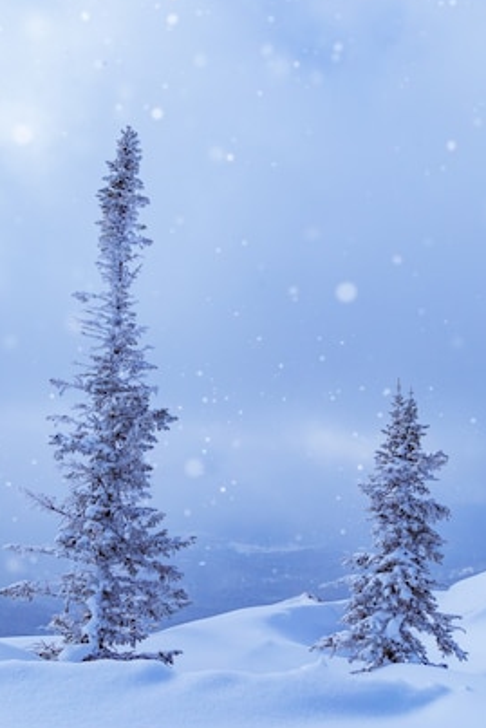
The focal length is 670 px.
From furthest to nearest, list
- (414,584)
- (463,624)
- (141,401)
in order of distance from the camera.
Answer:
(463,624) → (414,584) → (141,401)

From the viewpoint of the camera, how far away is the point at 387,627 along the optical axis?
2035 cm

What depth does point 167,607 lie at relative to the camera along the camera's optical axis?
16765 mm

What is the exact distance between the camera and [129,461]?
56.0ft

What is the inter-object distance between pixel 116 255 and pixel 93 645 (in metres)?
9.67

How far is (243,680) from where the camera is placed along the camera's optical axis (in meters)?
7.39

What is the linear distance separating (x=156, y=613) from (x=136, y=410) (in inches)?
195

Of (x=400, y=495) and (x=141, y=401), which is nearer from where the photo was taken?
(x=141, y=401)

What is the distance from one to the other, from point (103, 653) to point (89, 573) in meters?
1.87

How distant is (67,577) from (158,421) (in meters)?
4.32

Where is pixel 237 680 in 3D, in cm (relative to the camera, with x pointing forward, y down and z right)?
(736, 340, -6)

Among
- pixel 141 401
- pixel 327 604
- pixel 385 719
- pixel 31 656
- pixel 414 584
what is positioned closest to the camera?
pixel 385 719

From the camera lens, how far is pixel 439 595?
207ft

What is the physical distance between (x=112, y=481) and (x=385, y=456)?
29.7ft

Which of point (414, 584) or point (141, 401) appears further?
point (414, 584)

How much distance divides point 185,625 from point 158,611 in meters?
28.3

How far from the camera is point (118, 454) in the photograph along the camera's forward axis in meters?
17.0

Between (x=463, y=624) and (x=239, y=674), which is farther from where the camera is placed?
(x=463, y=624)

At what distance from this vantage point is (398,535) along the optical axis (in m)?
20.9

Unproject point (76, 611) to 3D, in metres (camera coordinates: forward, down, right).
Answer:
(16.80, 6.10, -4.10)

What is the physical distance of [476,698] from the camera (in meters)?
8.11

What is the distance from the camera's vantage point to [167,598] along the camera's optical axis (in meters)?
16.9

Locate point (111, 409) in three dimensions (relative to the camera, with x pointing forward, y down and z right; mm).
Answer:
(16921, 1135, -3319)
